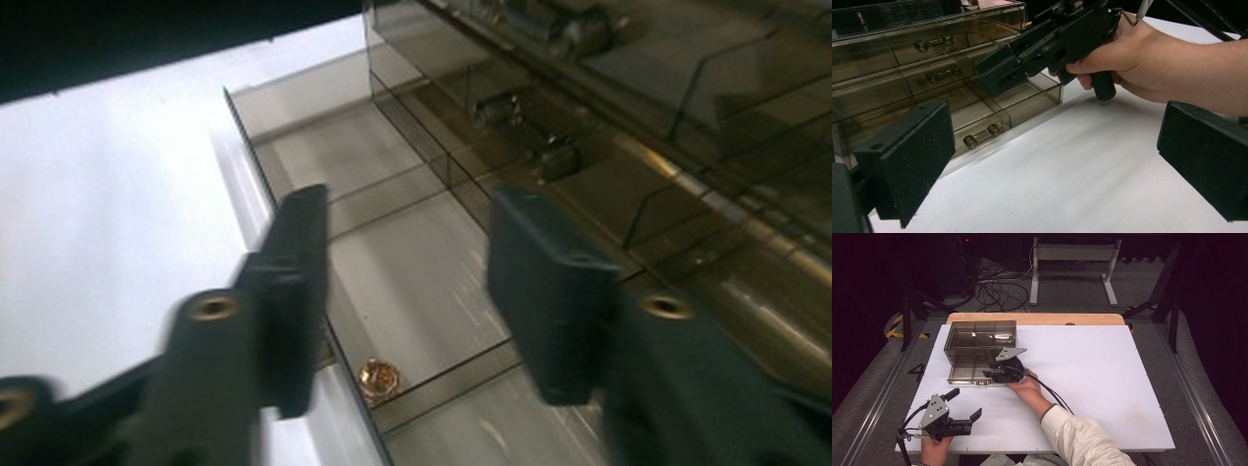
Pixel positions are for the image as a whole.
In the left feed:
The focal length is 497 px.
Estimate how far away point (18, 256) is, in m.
0.20
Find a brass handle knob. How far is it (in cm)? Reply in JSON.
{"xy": [376, 375], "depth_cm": 14.0}
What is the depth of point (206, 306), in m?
0.07
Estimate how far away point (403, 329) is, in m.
0.15
